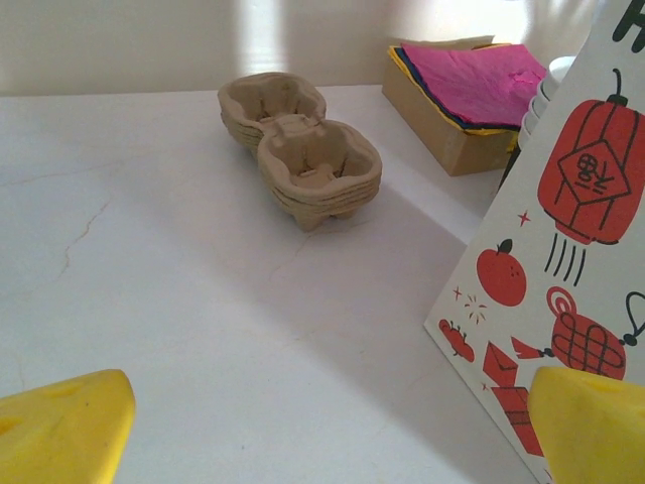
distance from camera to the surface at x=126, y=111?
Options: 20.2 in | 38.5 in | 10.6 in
20.2 in
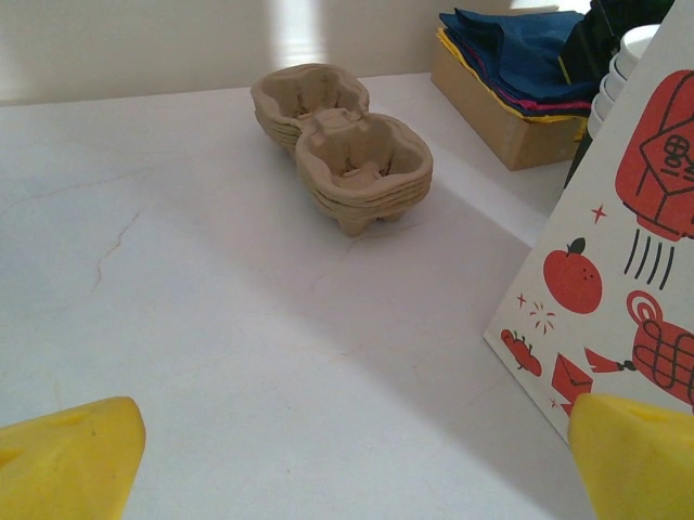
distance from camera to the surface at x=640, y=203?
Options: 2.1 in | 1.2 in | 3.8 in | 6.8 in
6.8 in
